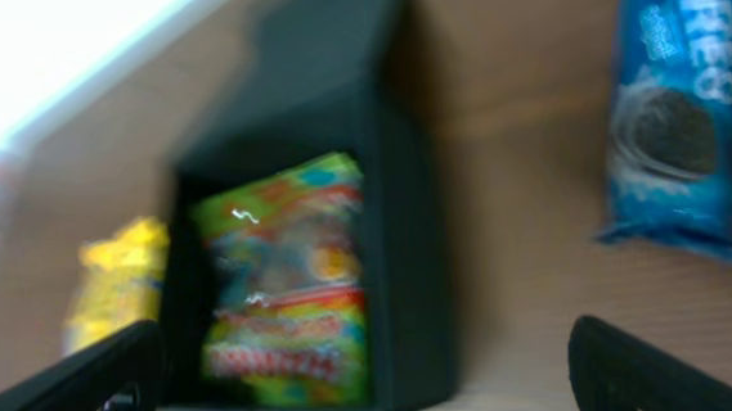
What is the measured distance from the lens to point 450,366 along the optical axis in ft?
0.783

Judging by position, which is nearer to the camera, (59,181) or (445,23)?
(445,23)

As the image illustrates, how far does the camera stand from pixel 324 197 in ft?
1.007

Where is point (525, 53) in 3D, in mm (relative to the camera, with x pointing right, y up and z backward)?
(105, 100, -272)

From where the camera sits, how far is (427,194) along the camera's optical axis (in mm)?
272

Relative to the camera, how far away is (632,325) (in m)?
0.204

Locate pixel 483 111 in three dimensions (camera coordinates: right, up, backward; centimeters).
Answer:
(7.8, 6.3, -27.8)

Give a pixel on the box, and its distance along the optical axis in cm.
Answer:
[390,123], 25.2 cm

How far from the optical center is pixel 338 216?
297 mm

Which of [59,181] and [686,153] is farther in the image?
[59,181]

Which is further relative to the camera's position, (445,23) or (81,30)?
(81,30)

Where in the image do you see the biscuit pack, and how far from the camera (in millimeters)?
(679,112), 180 millimeters

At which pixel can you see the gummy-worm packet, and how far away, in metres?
[288,278], 0.299 metres

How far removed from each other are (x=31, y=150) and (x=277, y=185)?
72.8 cm

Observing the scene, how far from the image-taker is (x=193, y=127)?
0.475 m

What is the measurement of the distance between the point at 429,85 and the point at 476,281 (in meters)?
0.148

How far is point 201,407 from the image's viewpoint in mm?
244

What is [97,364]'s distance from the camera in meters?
0.075

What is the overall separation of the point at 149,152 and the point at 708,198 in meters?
0.543

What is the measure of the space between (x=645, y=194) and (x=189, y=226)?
0.310 metres
